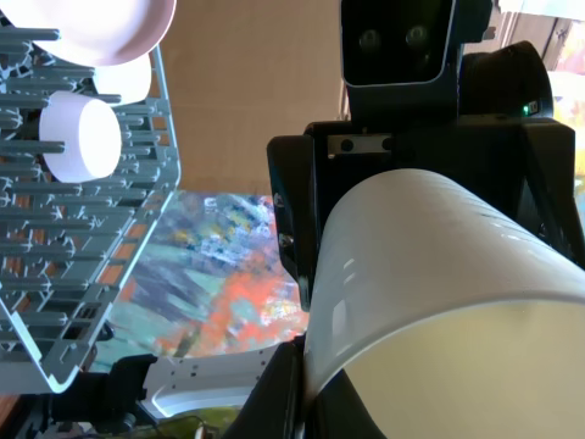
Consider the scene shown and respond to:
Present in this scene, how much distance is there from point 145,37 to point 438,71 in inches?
16.23

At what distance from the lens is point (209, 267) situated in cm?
112.9

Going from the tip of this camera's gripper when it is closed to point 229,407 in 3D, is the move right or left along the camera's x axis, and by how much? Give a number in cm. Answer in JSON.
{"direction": "left", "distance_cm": 7.8}

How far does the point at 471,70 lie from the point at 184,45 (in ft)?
2.280

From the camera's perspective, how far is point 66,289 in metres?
0.495

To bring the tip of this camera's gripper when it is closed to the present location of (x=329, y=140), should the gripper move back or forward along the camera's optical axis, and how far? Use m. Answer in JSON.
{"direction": "forward", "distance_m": 0.091}

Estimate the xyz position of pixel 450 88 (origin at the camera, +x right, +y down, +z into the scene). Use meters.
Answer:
(0.067, -0.056, 0.167)

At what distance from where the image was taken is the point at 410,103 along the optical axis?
6.75 inches

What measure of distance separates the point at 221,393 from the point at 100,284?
0.222 m

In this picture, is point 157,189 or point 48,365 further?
point 157,189

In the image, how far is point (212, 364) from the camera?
0.494m

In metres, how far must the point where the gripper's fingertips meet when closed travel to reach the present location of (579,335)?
0.070

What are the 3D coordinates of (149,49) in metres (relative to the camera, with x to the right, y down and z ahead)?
(-0.168, -0.199, 0.467)

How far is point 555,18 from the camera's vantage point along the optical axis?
741mm

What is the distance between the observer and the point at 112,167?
529 millimetres

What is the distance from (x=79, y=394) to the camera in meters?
0.504

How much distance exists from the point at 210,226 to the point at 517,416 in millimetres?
982

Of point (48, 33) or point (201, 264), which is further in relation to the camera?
point (201, 264)

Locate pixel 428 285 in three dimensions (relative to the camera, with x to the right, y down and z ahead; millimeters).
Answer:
(24, 12, 69)

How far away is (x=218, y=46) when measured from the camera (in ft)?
2.604

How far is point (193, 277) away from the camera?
3.778ft

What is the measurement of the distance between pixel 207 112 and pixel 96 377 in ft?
1.856

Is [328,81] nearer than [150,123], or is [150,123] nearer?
[150,123]

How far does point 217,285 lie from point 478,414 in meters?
1.099

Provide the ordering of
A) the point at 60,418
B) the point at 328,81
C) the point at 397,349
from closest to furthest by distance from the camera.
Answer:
the point at 397,349 → the point at 60,418 → the point at 328,81

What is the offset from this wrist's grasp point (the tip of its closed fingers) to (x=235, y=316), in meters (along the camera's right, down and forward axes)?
(-0.176, 0.266, 1.135)

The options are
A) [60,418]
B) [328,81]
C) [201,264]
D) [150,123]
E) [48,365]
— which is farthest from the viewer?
[201,264]
